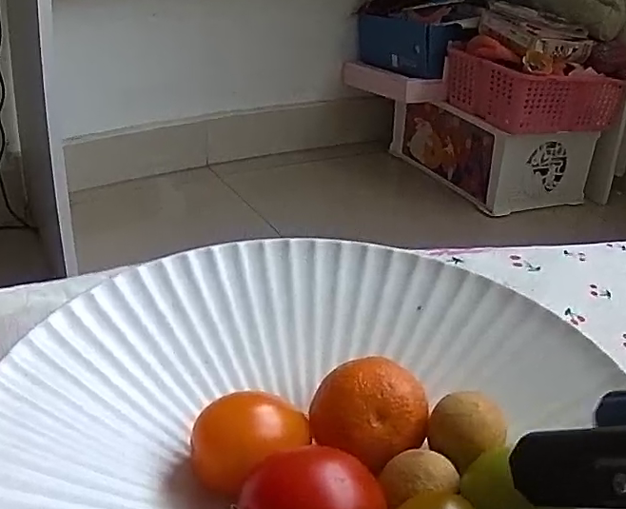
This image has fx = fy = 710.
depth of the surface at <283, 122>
135 centimeters
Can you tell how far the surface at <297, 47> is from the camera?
130 centimeters
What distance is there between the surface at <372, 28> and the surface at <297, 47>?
14 centimeters
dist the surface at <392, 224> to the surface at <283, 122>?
34 centimeters
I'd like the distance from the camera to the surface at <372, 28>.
129 centimeters
